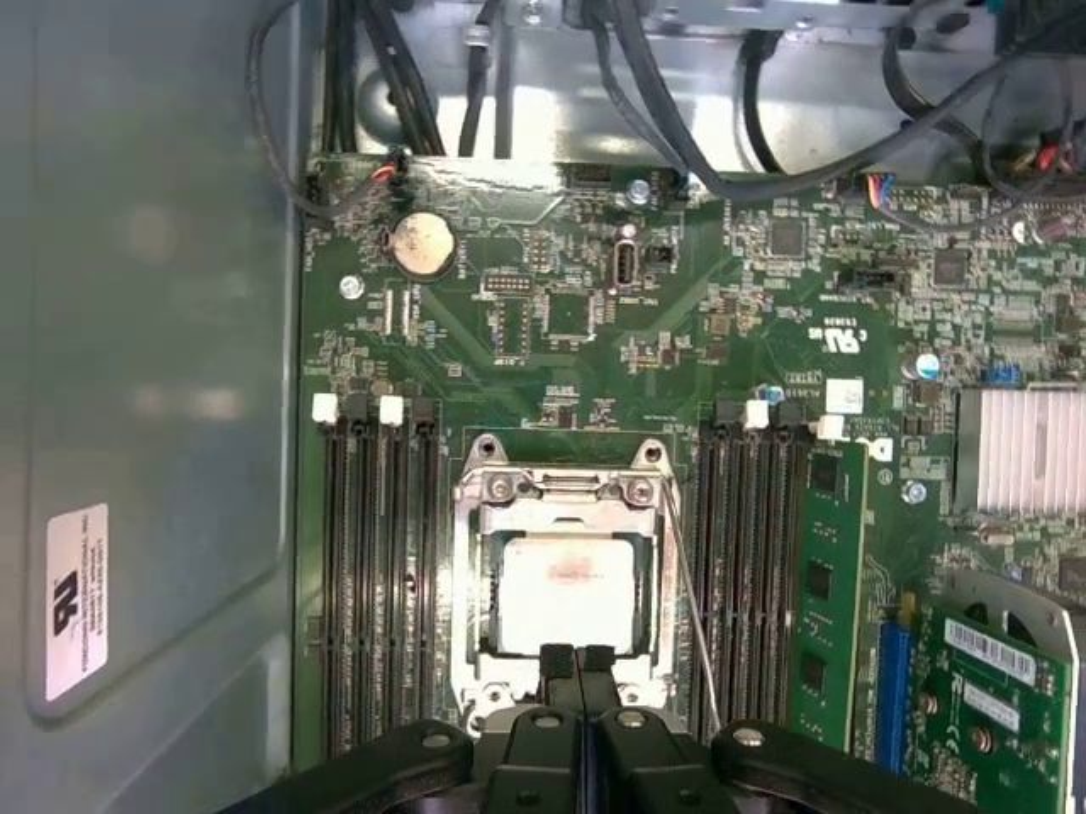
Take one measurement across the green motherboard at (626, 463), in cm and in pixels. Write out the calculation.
Physical size ≈ 22.6 cm
Endpoints: (299, 463), (957, 463)
Apparent size = 957 − 299 = 658 px
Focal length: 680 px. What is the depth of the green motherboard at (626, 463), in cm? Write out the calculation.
Distance = focal length × physical size ÷ apparent size = 680 × 22.6 ÷ 658 = 23.4 cm
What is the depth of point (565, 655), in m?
0.151
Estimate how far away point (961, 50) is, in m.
0.246
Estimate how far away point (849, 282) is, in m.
0.227
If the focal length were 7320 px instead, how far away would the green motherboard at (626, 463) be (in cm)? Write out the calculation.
Distance = focal length × physical size ÷ apparent size = 7320 × 22.6 ÷ 658 = 251.4 cm
